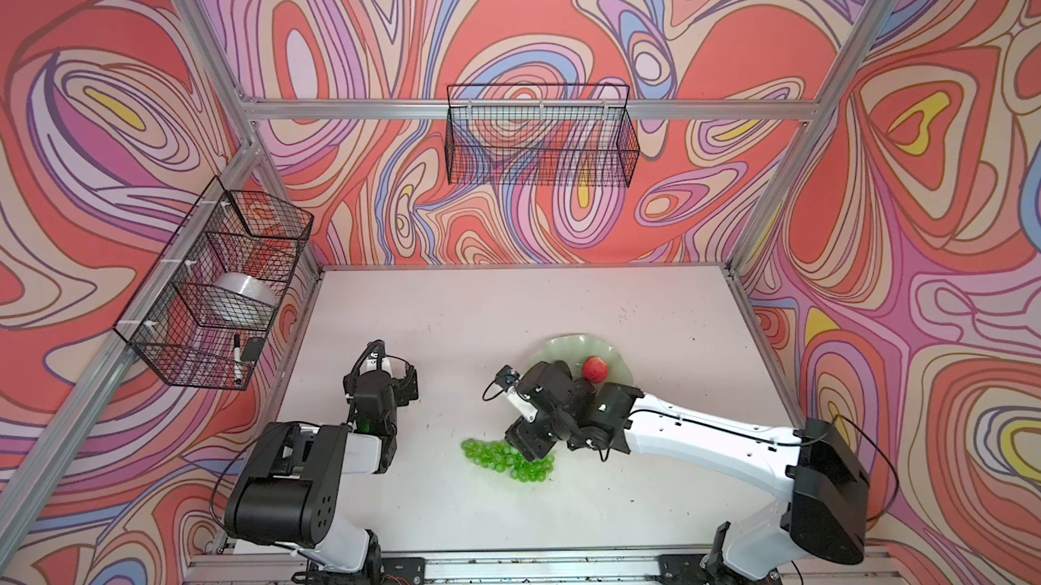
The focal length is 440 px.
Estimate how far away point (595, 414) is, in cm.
56.8
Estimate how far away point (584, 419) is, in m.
0.576
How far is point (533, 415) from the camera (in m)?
0.702
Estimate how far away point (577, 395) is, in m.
0.614
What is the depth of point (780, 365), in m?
1.091
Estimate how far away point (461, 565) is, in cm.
78.0
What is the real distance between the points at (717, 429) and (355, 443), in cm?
46.2
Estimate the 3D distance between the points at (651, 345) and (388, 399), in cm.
64.6
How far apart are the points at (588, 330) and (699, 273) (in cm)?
42.3
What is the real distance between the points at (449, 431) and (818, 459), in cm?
64.9
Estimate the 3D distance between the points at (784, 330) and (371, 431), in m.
0.977
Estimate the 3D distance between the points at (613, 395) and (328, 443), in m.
0.355
